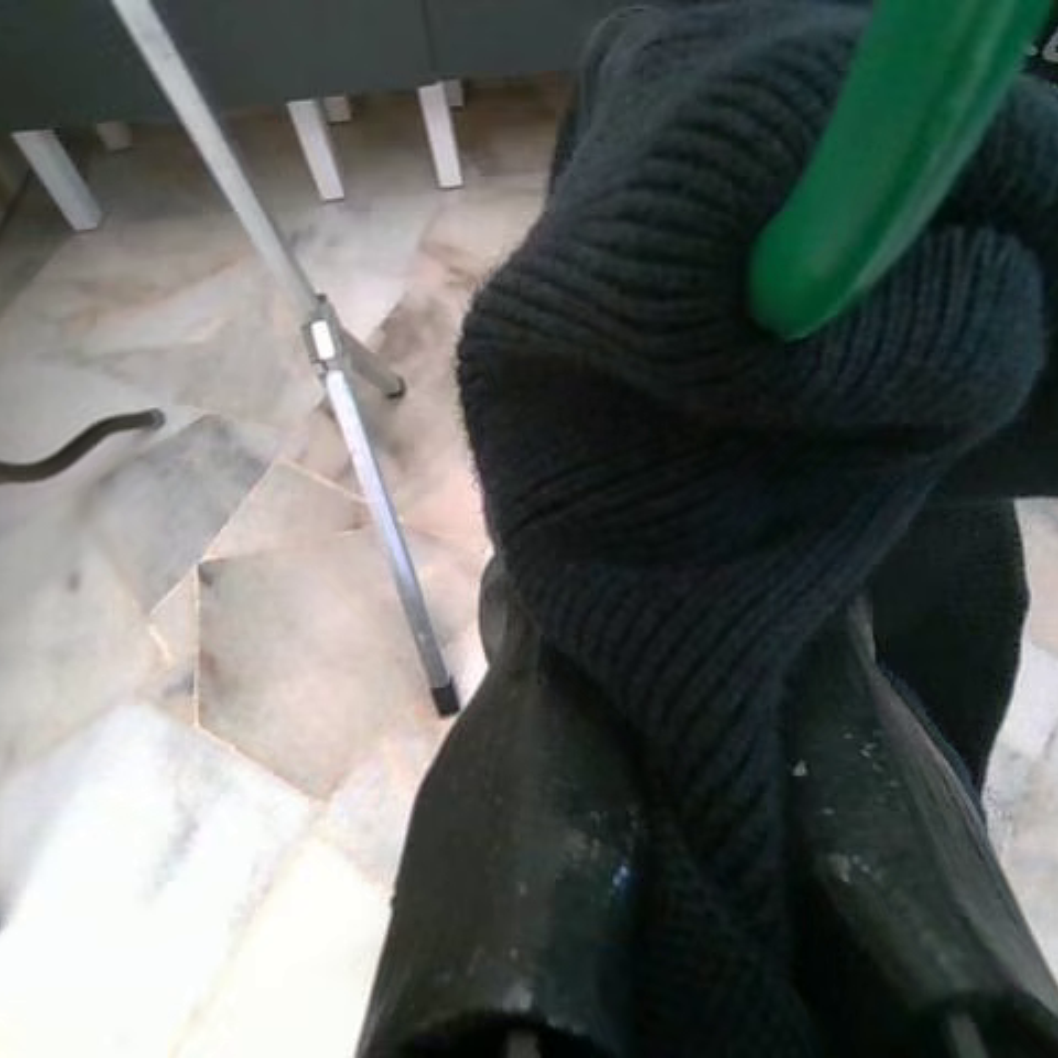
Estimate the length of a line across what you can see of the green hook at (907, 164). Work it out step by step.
Physical span: about 1.0 cm
Endpoints: (830, 125), (950, 186)
Apparent span = sqrt((950 - 830)^2 + (186 - 125)^2) = 135 px
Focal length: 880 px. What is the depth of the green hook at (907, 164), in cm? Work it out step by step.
Depth = focal length * physical span / apparent span = 880 * 1.0 / 135 = 6.5 cm
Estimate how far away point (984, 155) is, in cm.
6.8
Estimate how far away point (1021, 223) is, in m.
0.065
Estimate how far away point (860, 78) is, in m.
0.065
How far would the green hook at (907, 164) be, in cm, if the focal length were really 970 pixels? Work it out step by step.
Depth = focal length * physical span / apparent span = 970 * 1.0 / 135 = 7.2 cm
